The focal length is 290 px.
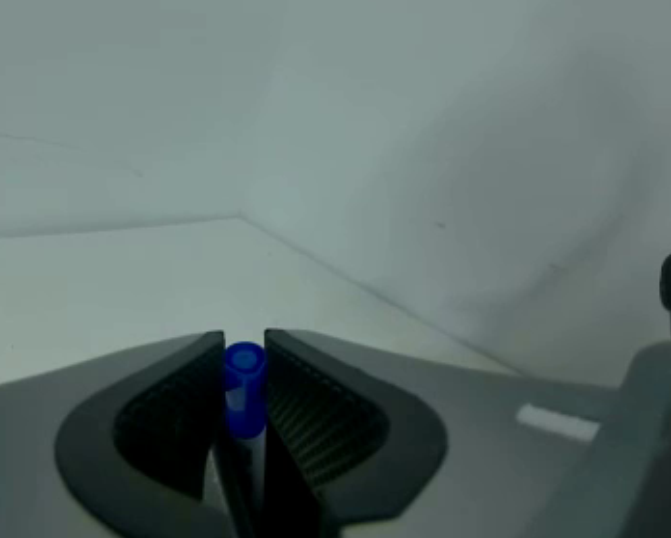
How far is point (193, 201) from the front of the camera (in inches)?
20.69

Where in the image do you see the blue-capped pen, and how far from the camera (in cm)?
(241, 386), 10.6 cm

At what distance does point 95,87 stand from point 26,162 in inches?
5.94

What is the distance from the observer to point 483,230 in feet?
1.45

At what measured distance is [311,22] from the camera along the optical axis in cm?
46.8

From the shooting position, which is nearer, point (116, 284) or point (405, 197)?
point (116, 284)

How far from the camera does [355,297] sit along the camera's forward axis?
1.674 ft

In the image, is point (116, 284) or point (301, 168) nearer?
point (116, 284)

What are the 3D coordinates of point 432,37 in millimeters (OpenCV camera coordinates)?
(185, -361, 393)

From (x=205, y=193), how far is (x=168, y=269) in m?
0.23

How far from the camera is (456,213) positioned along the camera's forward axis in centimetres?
45.3

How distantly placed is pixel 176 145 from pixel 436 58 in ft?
1.56

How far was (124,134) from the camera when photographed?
0.34m

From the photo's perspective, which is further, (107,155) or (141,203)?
(141,203)

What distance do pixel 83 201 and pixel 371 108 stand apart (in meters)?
0.51

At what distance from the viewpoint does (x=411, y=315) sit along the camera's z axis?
0.52 metres

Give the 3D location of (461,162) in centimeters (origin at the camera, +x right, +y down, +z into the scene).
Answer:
(19.9, -15.2, 43.1)

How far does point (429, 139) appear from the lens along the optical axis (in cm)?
44.3
